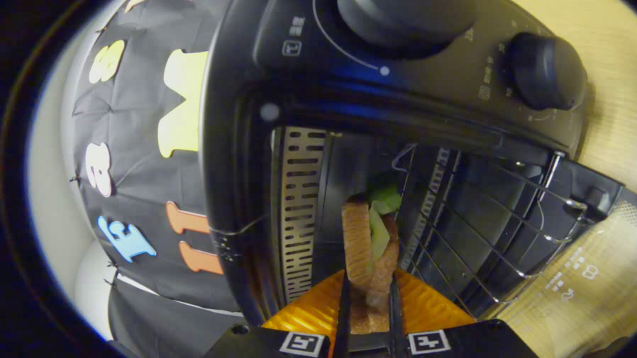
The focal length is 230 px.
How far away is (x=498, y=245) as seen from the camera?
11.9cm

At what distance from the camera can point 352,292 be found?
107mm

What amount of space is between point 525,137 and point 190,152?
2.304 feet

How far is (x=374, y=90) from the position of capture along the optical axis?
2.47 inches

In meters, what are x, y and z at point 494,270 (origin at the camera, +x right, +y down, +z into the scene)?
(0.124, 0.080, 0.118)

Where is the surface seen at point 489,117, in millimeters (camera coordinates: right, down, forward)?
(62, -27, 64)

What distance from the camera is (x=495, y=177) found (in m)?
0.128

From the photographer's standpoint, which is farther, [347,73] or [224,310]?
[224,310]

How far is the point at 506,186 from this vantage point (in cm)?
11.7

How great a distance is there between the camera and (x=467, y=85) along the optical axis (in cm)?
5.9

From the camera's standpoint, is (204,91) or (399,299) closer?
(204,91)

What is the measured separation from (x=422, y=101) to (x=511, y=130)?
45mm

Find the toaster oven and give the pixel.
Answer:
(242, 98)

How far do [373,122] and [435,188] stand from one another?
15.3cm

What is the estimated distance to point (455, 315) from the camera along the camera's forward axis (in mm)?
65

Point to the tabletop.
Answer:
(626,62)

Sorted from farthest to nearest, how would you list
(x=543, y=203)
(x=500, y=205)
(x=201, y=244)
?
(x=201, y=244) → (x=500, y=205) → (x=543, y=203)

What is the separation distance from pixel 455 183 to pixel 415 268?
131 mm

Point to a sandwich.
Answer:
(363, 254)

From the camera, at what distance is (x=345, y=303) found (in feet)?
0.303
